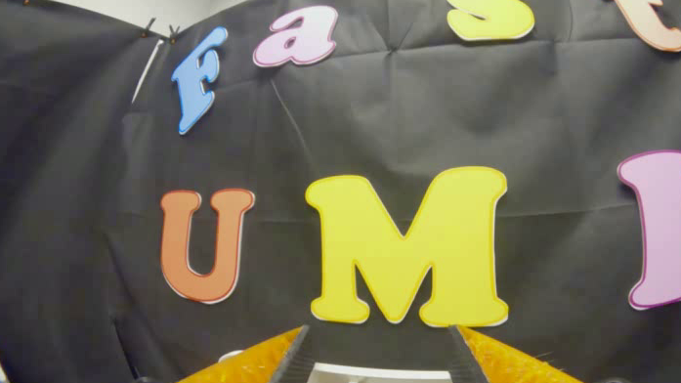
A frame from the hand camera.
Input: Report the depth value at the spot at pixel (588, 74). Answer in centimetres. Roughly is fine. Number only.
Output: 40
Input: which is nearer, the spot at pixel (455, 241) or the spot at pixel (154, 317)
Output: spot at pixel (455, 241)
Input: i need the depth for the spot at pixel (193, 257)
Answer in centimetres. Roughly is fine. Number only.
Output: 67
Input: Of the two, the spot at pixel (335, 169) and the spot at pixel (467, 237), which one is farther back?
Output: spot at pixel (335, 169)
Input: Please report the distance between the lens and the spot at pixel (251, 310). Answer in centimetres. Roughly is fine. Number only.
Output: 59
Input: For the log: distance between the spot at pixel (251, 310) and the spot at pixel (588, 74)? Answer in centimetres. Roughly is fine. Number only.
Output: 86
